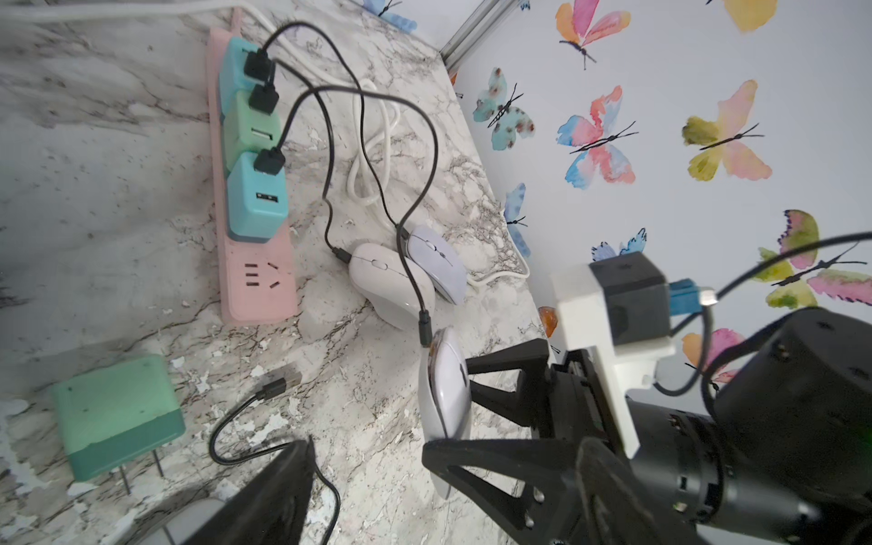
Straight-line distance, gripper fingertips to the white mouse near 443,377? 6.9 cm.
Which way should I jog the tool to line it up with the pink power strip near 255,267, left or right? Left for the pink power strip near 255,267.
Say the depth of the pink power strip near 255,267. 21.9 cm, roughly.
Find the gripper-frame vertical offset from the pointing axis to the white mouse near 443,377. It's 3.1 cm down.
